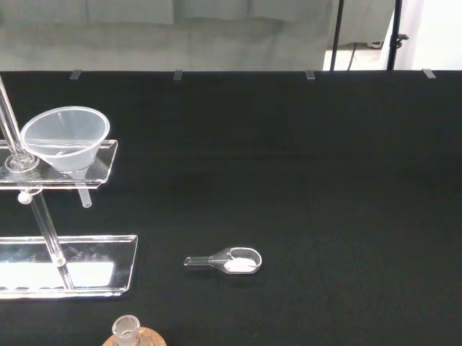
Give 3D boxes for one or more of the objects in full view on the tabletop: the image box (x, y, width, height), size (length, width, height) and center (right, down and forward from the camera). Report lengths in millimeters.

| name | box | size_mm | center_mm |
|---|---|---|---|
| clear glass scoop | [184, 247, 78, 27] | [104, 28, 18] | [-11, 122, 605] |

